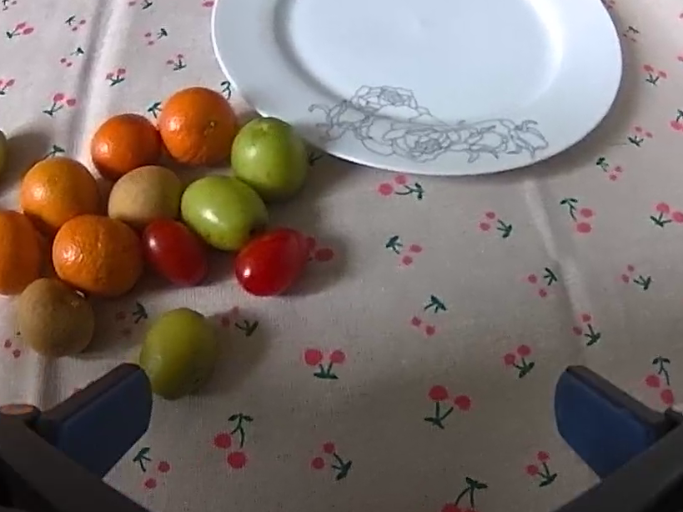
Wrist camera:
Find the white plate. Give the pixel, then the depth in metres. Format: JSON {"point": [586, 57], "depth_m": 0.285}
